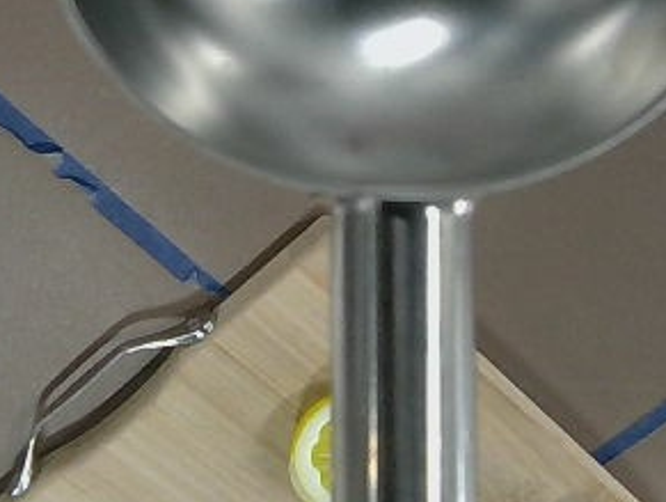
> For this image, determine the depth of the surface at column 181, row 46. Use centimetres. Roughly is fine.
12
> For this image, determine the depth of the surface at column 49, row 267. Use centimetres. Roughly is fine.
41
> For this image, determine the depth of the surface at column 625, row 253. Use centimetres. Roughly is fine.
44
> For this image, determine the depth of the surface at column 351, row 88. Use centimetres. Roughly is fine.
12
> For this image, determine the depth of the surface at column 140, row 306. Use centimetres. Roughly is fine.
42
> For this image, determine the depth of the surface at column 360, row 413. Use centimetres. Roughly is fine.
11
